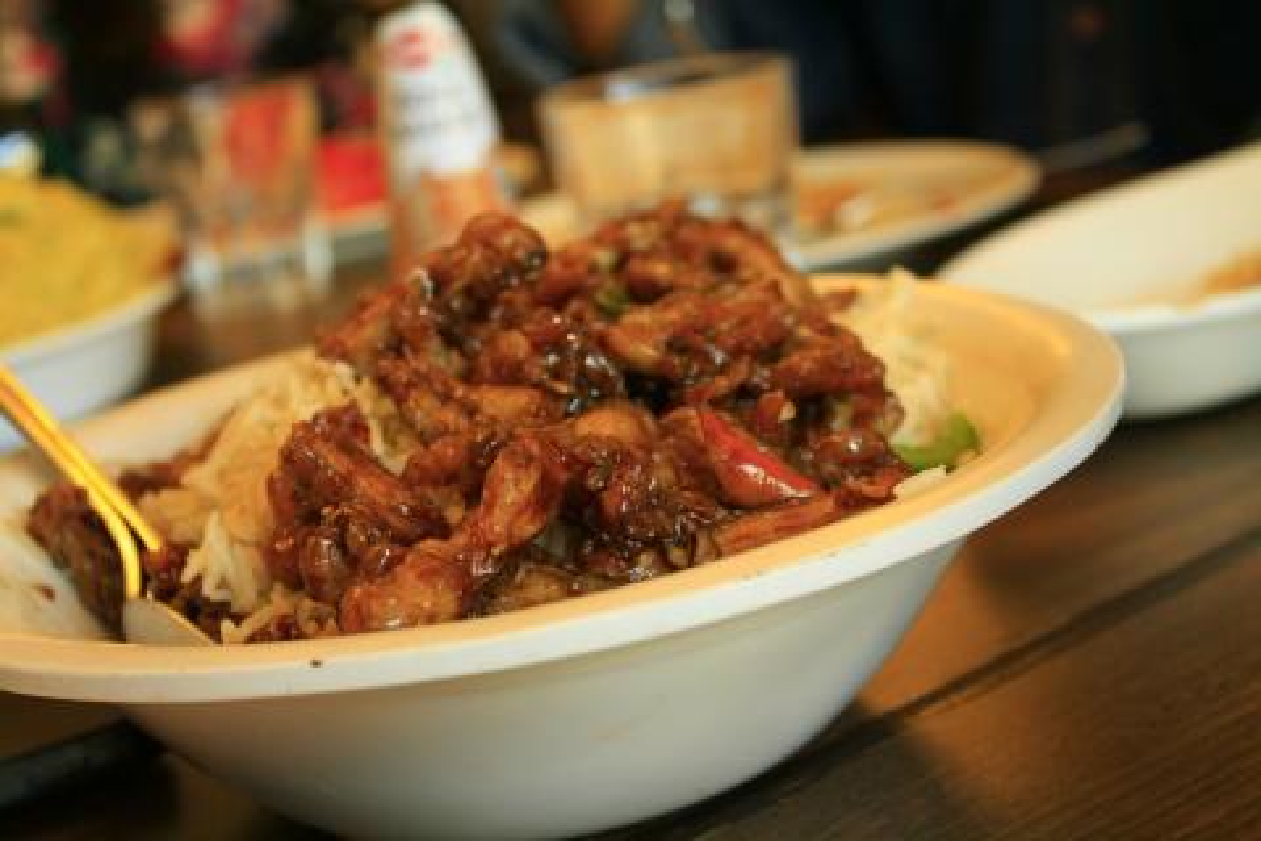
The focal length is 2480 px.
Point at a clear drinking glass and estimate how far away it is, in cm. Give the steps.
Location: (676, 137)
Edges: (545, 140), (797, 132)
Span in pixels = sqrt((797 - 545)**2 + (140 - 132)**2) = 252 px
Physical span ~ 8.4 cm
Distance = focal length * physical span / span in pixels = 2480 * 8.4 / 252 = 82.7 cm
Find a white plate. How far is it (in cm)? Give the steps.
Location: (884, 187)
Edges: (531, 224), (1036, 182)
Span in pixels = sqrt((1036 - 531)**2 + (224 - 182)**2) = 507 px
Physical span ~ 18.4 cm
Distance = focal length * physical span / span in pixels = 2480 * 18.4 / 507 = 90.0 cm
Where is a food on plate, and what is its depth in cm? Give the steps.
Location: (534, 434)
Edges: (53, 553), (920, 348)
Span in pixels = sqrt((920 - 53)**2 + (553 - 348)**2) = 891 px
Physical span ~ 17.7 cm
Distance = focal length * physical span / span in pixels = 2480 * 17.7 / 891 = 49.3 cm
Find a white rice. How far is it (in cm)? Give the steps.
Location: (313, 382)
Edges: (148, 516), (928, 350)
Span in pixels = sqrt((928 - 148)**2 + (516 - 350)**2) = 797 px
Physical span ~ 16.7 cm
Distance = focal length * physical span / span in pixels = 2480 * 16.7 / 797 = 52.0 cm
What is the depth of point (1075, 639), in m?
0.508
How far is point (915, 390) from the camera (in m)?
0.529
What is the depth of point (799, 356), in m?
0.498
